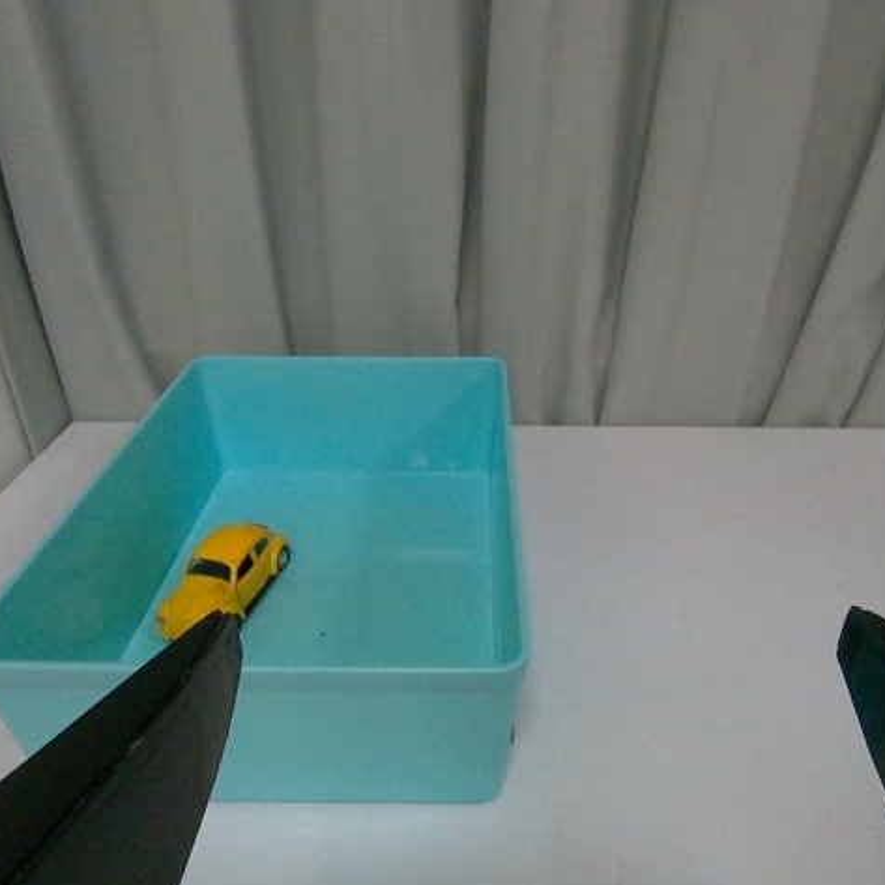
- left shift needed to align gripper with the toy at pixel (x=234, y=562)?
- Yes
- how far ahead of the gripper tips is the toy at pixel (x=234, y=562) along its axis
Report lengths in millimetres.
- 273 mm from the fingertips.
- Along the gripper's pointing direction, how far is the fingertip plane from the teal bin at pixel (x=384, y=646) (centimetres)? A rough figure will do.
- About 25 cm, forward only.
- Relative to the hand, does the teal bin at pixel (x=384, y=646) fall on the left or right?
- Easy: left.
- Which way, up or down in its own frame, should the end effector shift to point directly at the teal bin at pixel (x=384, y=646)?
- The gripper should go down.
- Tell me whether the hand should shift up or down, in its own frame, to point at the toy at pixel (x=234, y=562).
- Shift down.
